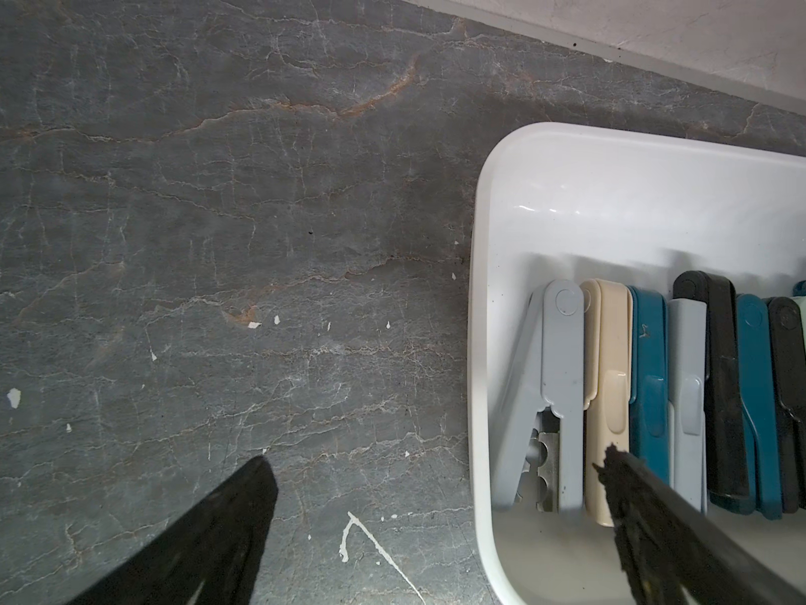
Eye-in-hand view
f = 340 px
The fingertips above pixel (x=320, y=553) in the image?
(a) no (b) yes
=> (b)
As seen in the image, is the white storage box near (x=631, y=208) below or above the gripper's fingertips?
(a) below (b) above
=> (b)
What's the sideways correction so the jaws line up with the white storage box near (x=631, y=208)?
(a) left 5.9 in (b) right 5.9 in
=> (b)
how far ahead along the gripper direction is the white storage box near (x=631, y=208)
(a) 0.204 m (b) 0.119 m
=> (a)
